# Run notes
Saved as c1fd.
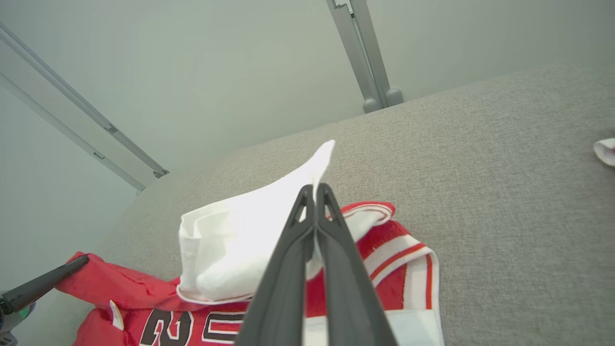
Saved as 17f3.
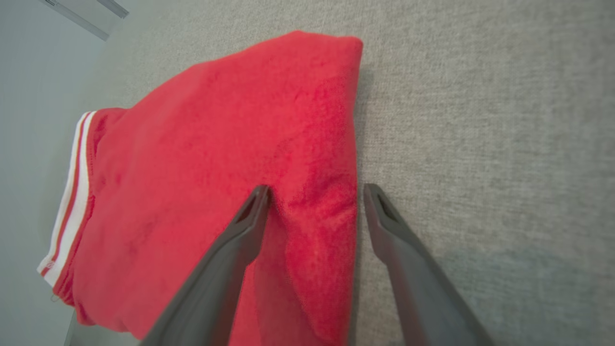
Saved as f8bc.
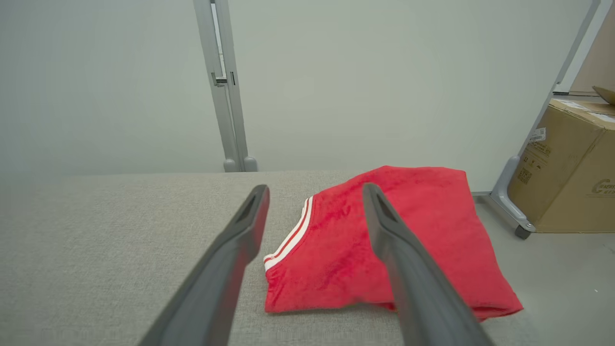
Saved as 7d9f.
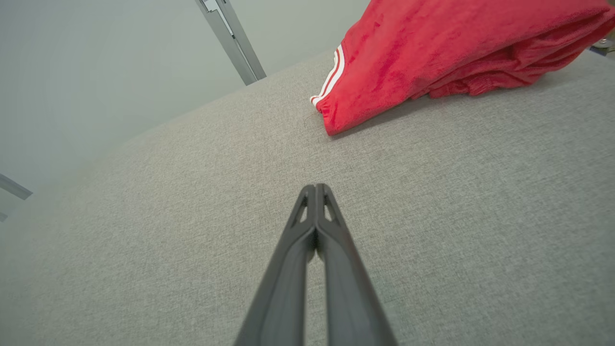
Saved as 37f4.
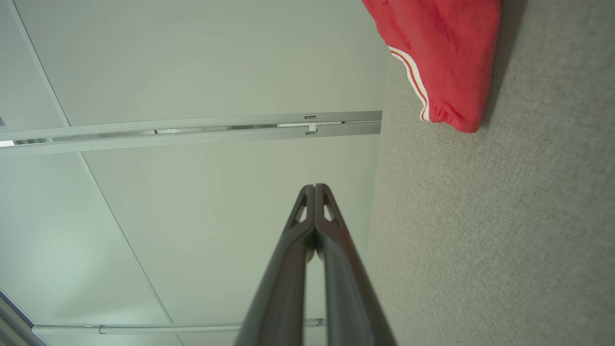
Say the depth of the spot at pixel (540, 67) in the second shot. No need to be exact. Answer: 80 mm
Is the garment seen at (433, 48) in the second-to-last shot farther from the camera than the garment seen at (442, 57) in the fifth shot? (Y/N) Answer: Y
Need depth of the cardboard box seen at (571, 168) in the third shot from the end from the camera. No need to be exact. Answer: 680 mm
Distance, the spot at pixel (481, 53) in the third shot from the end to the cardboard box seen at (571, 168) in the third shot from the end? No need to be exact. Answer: 495 mm
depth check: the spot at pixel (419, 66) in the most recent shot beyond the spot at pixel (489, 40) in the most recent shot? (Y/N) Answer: Y
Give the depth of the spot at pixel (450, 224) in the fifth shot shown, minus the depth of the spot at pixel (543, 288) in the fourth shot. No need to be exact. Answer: 85 mm
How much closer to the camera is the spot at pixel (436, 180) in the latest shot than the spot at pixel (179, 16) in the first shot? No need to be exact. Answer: 340 mm
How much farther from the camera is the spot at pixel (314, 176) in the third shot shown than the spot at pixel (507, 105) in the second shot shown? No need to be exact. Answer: 358 mm
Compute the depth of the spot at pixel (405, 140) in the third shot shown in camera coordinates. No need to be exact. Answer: 654 mm
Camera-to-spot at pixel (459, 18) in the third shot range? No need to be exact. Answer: 502 mm
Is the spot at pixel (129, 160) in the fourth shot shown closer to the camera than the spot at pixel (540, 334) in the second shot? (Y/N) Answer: N
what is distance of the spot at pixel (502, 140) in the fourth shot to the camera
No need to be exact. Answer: 178 mm
